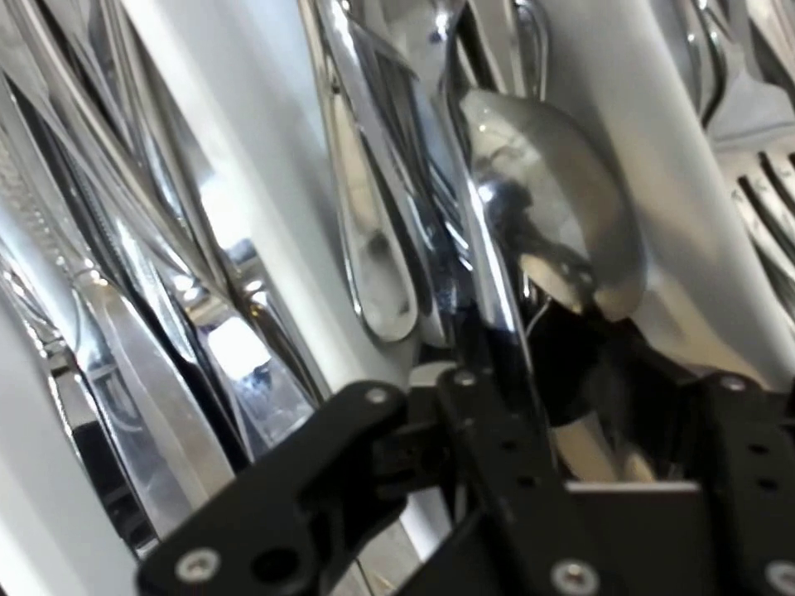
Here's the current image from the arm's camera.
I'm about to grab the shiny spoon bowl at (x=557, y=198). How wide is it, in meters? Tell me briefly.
The true width of the shiny spoon bowl at (x=557, y=198) is 0.033 meters.
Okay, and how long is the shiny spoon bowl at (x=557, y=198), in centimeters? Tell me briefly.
The longest measurement of the shiny spoon bowl at (x=557, y=198) is around 6.4 centimeters.
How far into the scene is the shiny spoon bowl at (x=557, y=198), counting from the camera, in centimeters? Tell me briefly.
The camera sees the shiny spoon bowl at (x=557, y=198) at a depth of 14.3 centimeters.
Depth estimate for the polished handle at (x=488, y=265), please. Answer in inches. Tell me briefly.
The distance between the lens and the polished handle at (x=488, y=265) is 5.7 inches.
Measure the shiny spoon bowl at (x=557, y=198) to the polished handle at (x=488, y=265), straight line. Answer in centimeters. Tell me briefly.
Straight-line distance, the shiny spoon bowl at (x=557, y=198) to the polished handle at (x=488, y=265): 2.3 centimeters.
